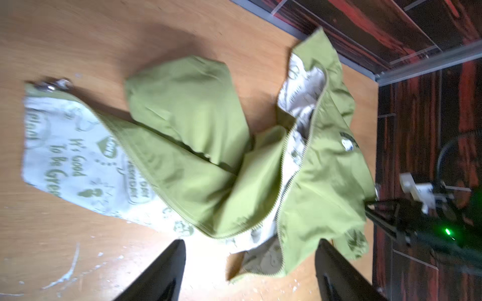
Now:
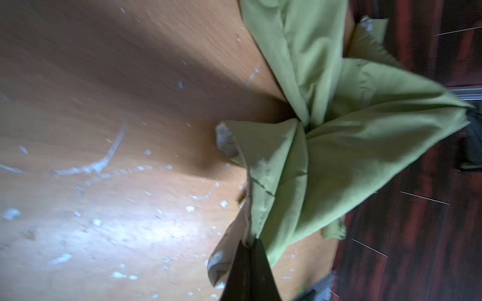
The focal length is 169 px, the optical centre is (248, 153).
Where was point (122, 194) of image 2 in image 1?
[89, 287]
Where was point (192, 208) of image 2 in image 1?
hidden
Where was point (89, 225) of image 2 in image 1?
out of view
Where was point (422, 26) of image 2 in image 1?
[378, 11]
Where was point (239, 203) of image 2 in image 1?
hidden
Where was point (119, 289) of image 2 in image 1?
out of view
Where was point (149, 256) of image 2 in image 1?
out of view
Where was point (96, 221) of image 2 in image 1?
out of view
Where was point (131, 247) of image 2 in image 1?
out of view
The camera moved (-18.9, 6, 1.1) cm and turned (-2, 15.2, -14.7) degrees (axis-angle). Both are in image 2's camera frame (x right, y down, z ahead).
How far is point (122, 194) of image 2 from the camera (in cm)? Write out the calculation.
In image 1: (89, 287)
Lens distortion: small, but non-square pixels can throw off triangulation
Depth by eye ≈ 15.4 cm
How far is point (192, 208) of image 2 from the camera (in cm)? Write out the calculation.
In image 1: hidden, so can't triangulate
Depth by eye ≈ 20.5 cm
